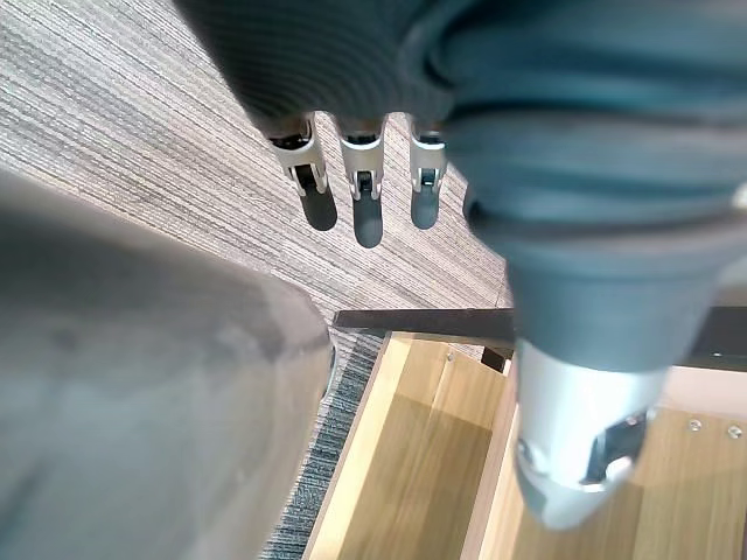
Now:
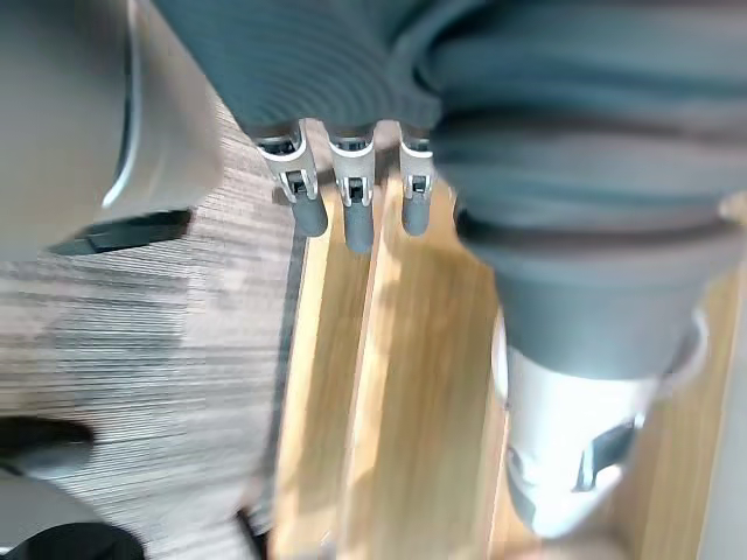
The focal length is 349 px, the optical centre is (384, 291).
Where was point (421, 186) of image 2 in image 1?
moved
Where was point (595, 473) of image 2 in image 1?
on the gripper
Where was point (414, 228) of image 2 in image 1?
moved
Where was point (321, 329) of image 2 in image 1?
[348, 529]
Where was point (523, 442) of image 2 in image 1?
on the gripper
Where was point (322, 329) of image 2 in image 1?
[350, 530]
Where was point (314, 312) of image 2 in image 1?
[346, 499]
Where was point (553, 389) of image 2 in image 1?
on the gripper
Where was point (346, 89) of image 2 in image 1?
on the gripper
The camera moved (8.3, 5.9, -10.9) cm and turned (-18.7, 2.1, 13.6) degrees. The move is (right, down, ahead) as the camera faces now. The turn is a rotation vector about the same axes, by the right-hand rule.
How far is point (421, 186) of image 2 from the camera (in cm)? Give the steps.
Same point in image 1: it moved, so can't triangulate
Estimated depth: about 14.1 cm
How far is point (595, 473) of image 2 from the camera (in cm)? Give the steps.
Same point in image 1: it moves with the camera, so can't triangulate
Estimated depth: about 6.2 cm
